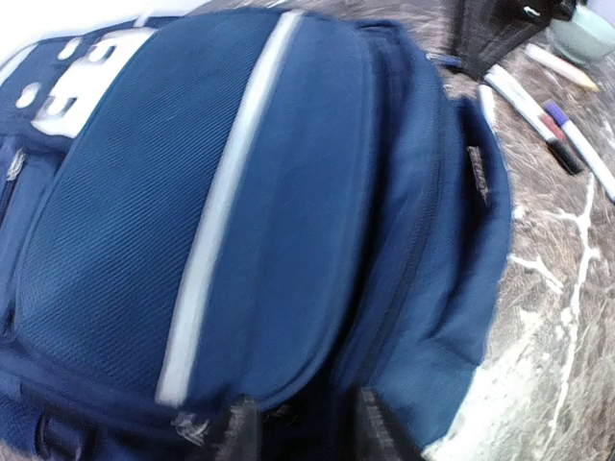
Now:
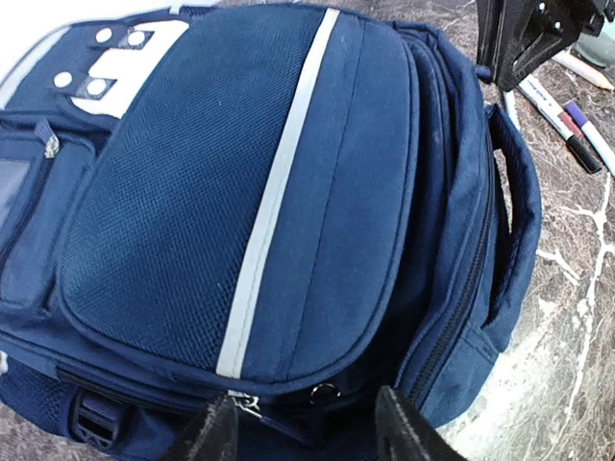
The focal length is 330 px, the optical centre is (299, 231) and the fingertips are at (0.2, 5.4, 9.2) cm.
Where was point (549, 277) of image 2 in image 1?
[530, 286]
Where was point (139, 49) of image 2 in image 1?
[99, 65]
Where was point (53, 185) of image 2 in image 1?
[14, 208]
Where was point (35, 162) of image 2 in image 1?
out of view
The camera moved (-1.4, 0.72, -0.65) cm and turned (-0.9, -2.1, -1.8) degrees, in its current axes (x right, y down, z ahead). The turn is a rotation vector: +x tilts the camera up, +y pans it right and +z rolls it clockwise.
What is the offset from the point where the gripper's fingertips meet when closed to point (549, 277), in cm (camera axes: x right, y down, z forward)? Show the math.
Same point in image 1: (530, 286)
Lens distortion: too large to triangulate
Depth ≈ 18.6 cm
Right of the camera ≈ 17.7 cm
Down from the camera ≈ 3.2 cm
Offset = (right, down, depth) - fingertips = (17.7, 3.2, 18.6) - (0.2, 5.4, 9.2) = (17.5, -2.2, 9.4) cm
Between the fingers? no
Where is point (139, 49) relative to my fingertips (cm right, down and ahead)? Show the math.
Same point in image 1: (99, 65)
Lens distortion: too large to triangulate
Depth ≈ 19.6 cm
Right of the camera ≈ -11.6 cm
Down from the camera ≈ -13.3 cm
Offset = (right, down, depth) - fingertips = (-11.6, -13.3, 19.6) - (0.2, 5.4, 9.2) = (-11.8, -18.7, 10.4) cm
Between the fingers? no
